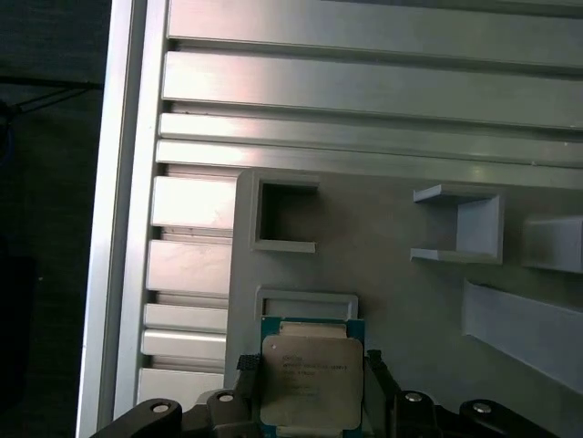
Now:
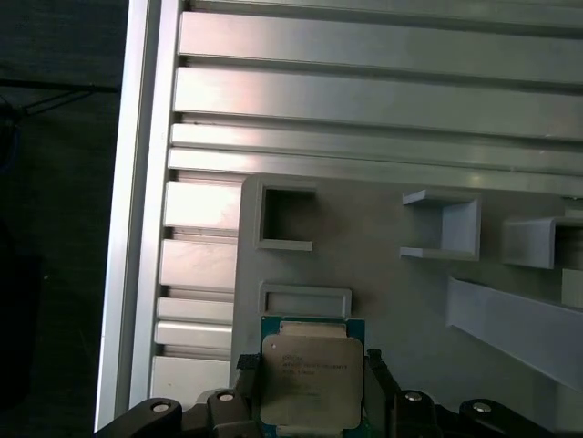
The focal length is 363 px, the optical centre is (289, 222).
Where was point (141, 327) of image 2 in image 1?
[126, 335]
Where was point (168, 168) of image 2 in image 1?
[156, 162]
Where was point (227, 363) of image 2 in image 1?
[220, 376]
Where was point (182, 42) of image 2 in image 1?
[172, 24]
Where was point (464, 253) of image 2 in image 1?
[483, 255]
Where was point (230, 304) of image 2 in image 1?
[224, 311]
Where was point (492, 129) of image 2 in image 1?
[511, 119]
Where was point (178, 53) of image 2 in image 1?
[167, 36]
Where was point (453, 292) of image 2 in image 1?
[469, 298]
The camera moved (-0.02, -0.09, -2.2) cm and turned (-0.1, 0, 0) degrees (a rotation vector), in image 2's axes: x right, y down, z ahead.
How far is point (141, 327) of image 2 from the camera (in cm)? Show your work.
Same point in image 1: (126, 335)
Lens distortion: small
With the camera's turn undone = (126, 335) rotated by (0.1, 0, 0) degrees = (126, 334)
Shift in x = 126 - 141 = -15 px
Pixels from centre = 126 - 289 = -163 px
Depth = (focal length * move right - pixels from centre * move ahead) / shift = (363 * (-0.02) - (-163) * (-2.2)) / (-15) = (-7.26 - 358.6) / (-15) = -365.86 / (-15) = 24.4 cm
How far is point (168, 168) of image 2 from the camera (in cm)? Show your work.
Same point in image 1: (156, 162)
Lens distortion: small
With the camera's turn undone = (156, 162) rotated by (0.1, 0, 0) degrees = (156, 161)
Shift in x = 156 - 168 = -12 px
Pixels from centre = 156 - 289 = -133 px
Depth = (focal length * move right - pixels from centre * move ahead) / shift = (363 * (-0.02) - (-133) * (-2.2)) / (-12) = (-7.26 - 292.6) / (-12) = -299.86 / (-12) = 25.0 cm
